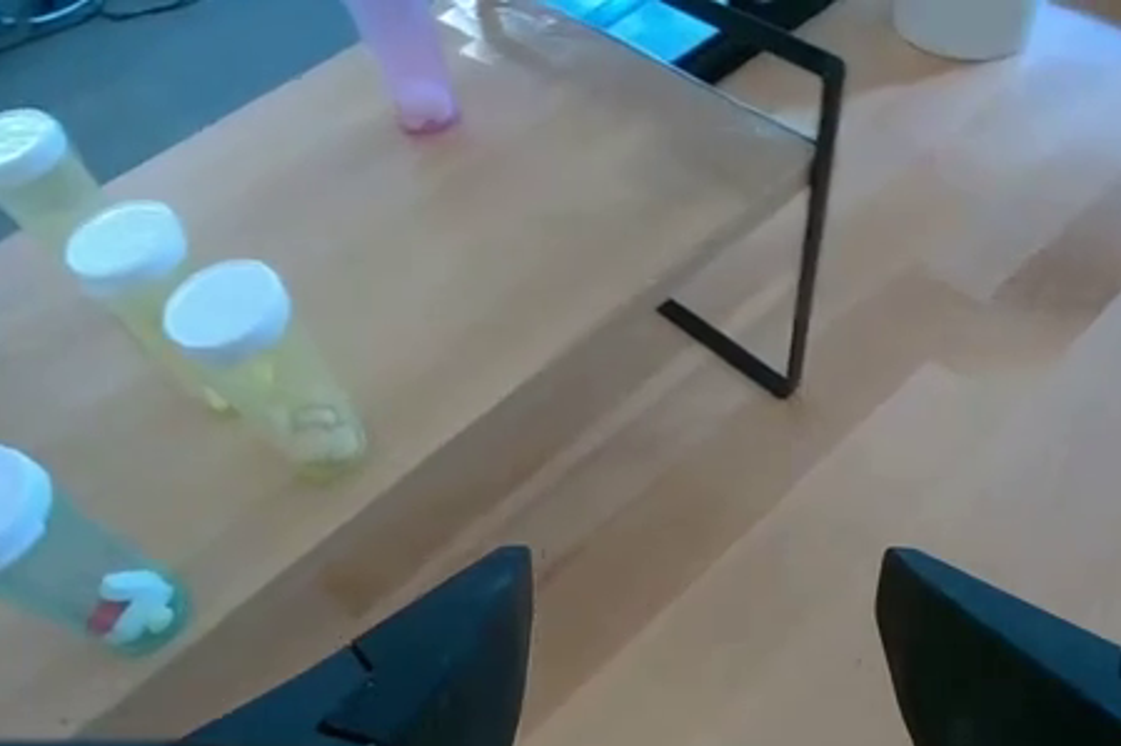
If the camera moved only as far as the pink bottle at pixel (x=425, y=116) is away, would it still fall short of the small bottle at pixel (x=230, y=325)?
no
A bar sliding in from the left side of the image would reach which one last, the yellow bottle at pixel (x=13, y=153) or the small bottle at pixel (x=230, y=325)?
the small bottle
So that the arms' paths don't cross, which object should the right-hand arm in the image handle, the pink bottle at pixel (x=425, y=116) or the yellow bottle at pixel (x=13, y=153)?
the pink bottle
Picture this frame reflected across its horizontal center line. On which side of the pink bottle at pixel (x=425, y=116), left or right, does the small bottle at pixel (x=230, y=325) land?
left
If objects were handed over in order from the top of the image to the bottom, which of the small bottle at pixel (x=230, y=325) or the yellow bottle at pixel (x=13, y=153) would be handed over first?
the yellow bottle
